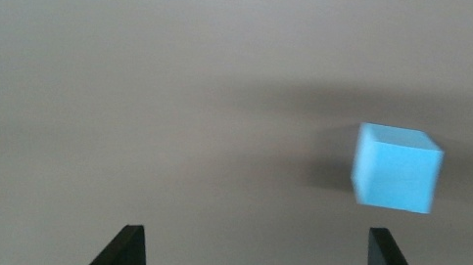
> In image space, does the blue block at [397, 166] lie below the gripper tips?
no
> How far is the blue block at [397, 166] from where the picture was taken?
about 30.8 cm
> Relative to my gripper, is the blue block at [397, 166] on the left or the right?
right
